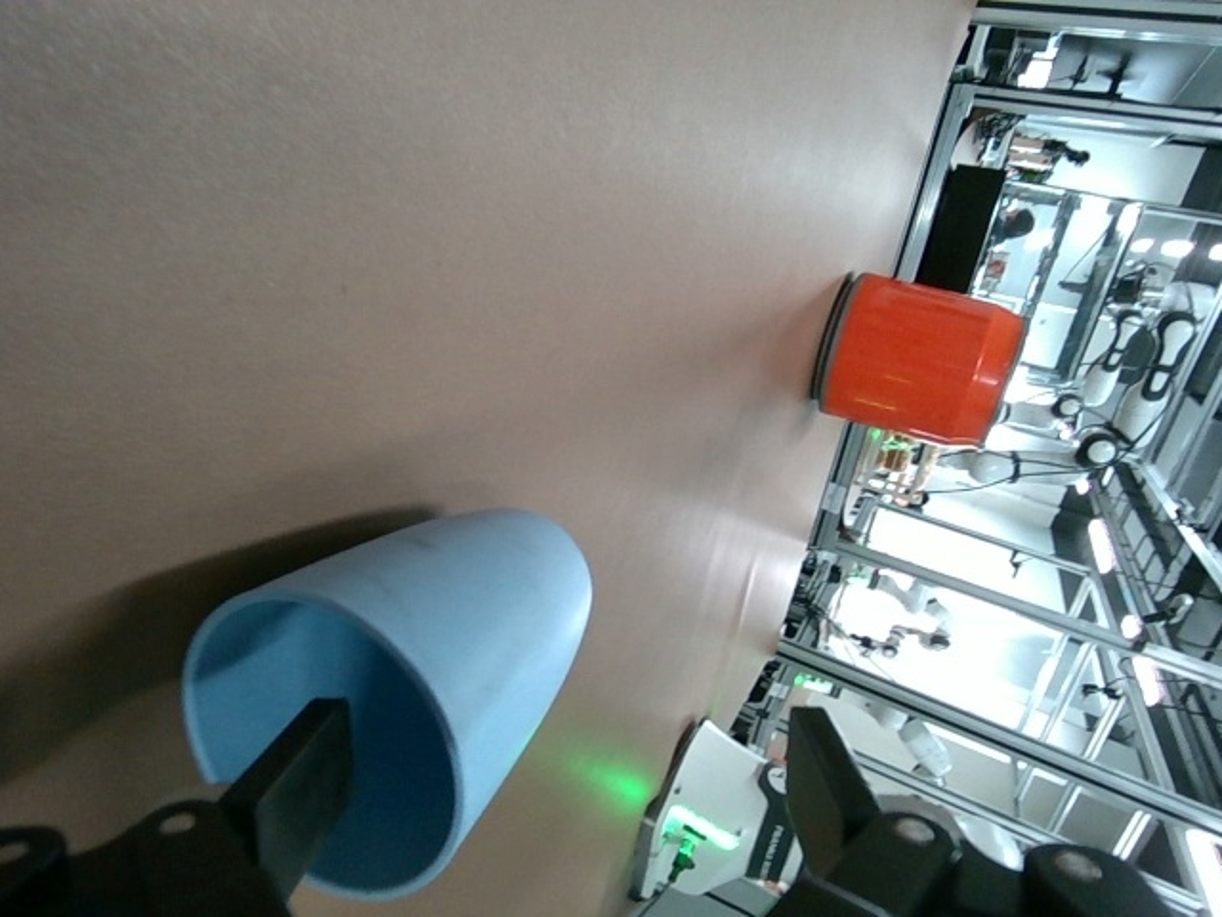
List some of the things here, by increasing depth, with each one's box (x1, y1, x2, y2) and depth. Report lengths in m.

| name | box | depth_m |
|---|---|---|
| light blue cup | [183, 510, 592, 898] | 0.169 |
| orange cup | [811, 273, 1025, 445] | 0.793 |

